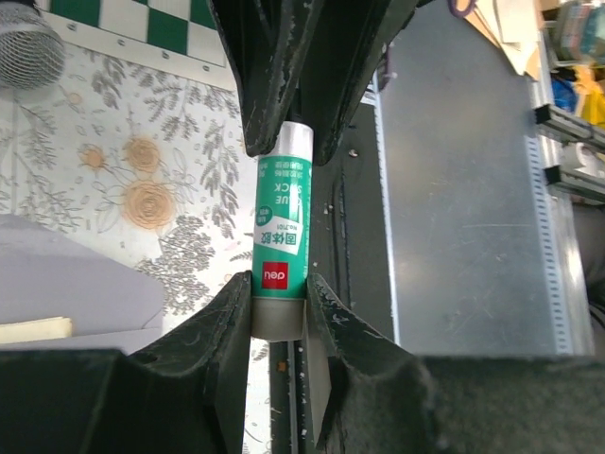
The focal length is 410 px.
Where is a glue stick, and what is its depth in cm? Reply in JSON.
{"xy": [281, 235], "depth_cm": 13.4}
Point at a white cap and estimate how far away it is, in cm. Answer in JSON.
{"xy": [278, 312], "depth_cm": 13.2}
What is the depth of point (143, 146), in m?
0.334
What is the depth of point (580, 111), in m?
2.353
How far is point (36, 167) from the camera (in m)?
0.290
